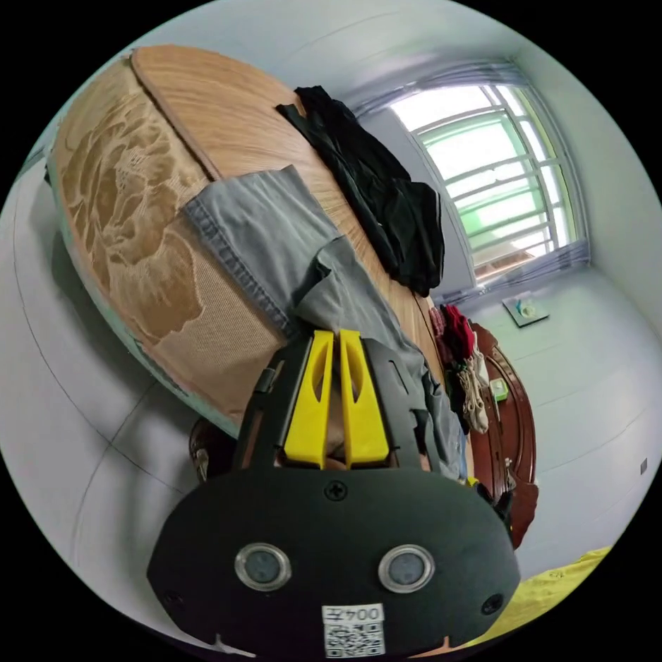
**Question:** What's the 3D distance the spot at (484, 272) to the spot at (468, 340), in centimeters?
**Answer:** About 254.4 cm

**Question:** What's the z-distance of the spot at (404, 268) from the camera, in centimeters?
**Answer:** About 85.9 cm

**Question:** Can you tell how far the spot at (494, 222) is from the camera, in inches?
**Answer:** About 90.2 in

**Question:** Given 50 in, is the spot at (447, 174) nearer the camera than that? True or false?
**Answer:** False

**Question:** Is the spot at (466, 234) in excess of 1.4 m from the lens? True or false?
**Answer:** True

